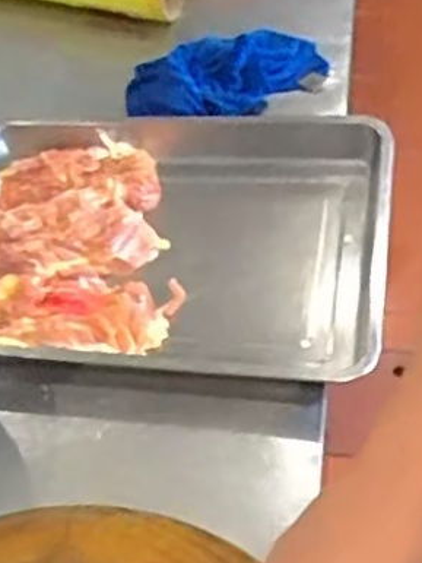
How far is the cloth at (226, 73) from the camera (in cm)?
107.8
